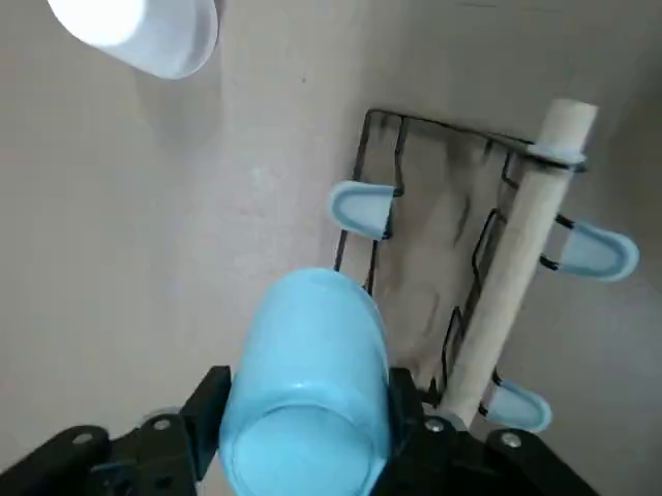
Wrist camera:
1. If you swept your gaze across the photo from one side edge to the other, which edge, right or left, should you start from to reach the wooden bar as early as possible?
right
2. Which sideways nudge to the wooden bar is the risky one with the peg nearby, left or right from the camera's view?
left
